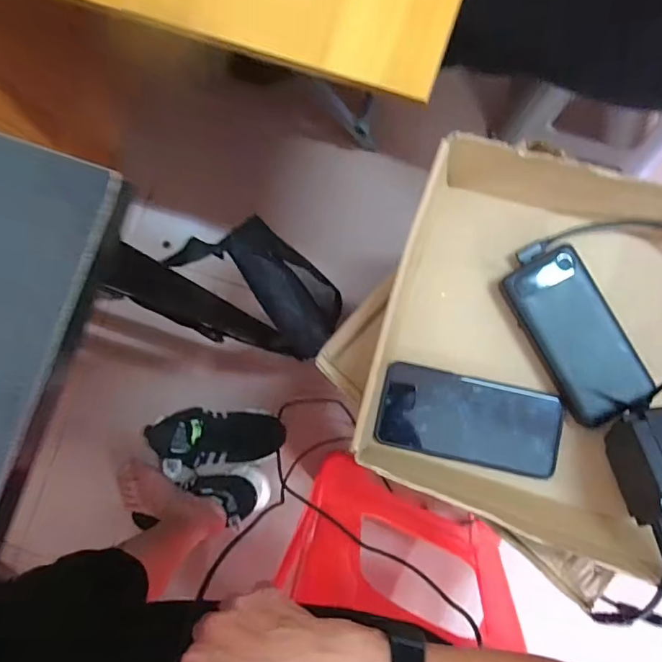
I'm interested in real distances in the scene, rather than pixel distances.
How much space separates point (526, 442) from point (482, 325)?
4.51 inches

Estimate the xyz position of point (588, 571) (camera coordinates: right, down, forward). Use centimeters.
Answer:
(23.4, 21.8, 41.9)

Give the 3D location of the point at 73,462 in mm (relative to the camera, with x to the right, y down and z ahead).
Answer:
(-438, 227, 889)

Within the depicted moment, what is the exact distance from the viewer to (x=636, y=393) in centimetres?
40.0

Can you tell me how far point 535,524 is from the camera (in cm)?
42.8

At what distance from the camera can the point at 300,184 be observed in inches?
37.84

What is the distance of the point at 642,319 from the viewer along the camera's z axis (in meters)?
0.438

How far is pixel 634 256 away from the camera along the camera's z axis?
0.428m

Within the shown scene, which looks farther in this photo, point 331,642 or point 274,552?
point 274,552

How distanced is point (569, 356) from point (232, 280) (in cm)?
40.8

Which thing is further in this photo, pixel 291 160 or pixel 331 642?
pixel 291 160

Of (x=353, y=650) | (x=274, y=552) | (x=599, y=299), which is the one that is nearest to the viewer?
(x=353, y=650)

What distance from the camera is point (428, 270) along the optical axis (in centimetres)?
45.8

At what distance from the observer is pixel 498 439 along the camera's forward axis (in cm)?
42.1

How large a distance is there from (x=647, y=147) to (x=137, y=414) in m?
1.032

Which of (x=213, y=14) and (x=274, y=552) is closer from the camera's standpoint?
(x=213, y=14)

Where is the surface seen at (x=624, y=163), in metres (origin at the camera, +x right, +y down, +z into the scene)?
(0.536, -0.304, 0.842)

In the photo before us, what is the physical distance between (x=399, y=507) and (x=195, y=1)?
0.674m

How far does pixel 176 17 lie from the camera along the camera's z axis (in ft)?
1.546

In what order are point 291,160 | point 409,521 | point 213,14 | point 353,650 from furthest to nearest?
point 291,160 > point 409,521 > point 213,14 > point 353,650

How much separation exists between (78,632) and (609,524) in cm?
53.6

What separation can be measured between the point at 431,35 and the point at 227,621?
49.5 cm

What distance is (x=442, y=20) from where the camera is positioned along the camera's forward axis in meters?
0.446
